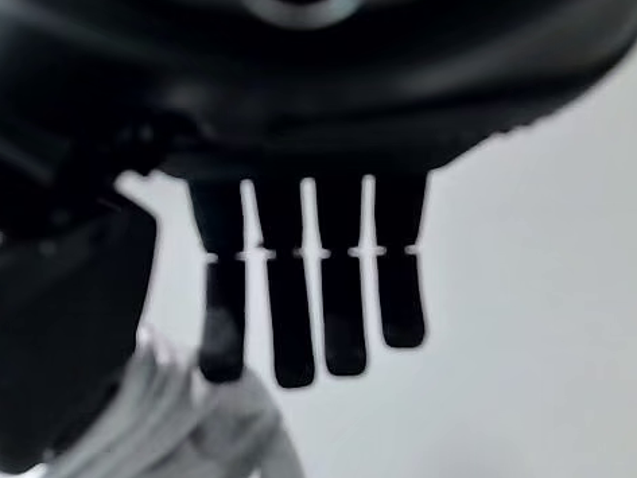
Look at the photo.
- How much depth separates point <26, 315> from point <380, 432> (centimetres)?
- around 38 centimetres
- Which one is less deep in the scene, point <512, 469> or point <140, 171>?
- point <140, 171>
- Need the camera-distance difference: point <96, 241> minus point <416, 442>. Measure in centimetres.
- around -35 centimetres
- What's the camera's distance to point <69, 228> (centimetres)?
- around 6 centimetres
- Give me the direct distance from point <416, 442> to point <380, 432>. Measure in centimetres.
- around 4 centimetres
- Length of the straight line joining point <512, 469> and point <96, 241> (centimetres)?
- around 43 centimetres
